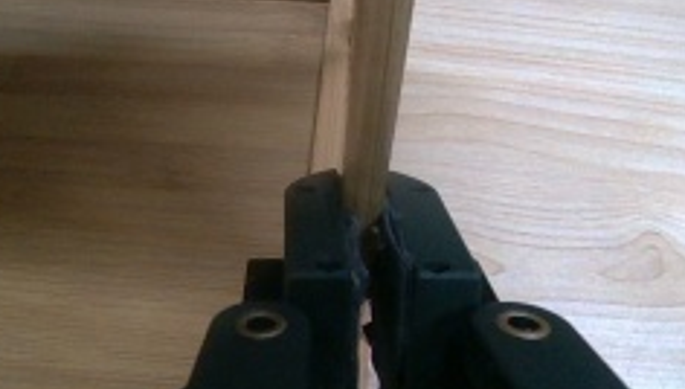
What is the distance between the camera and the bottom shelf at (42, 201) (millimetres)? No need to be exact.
Somewhere near 189mm.
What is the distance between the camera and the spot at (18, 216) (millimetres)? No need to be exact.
Somewhere near 185mm.
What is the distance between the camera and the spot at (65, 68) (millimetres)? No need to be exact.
Somewhere near 228mm.
